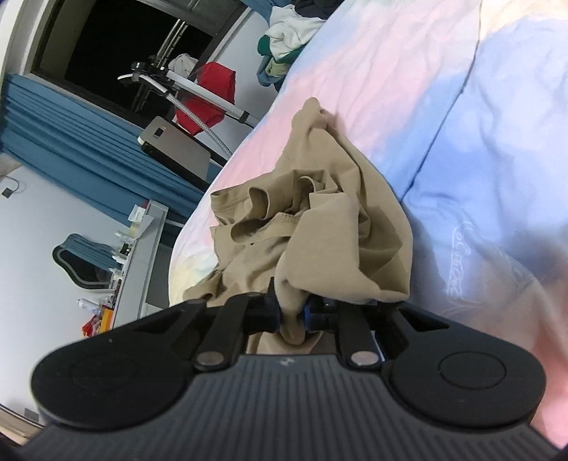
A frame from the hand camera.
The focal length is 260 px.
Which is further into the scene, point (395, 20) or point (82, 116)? Probably point (82, 116).
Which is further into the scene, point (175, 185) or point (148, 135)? Probably point (175, 185).
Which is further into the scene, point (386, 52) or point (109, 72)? Probably point (109, 72).
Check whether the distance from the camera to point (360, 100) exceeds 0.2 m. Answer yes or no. Yes.
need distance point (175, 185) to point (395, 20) I get 1.851 m.
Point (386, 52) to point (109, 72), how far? I'd say 2.031 m.
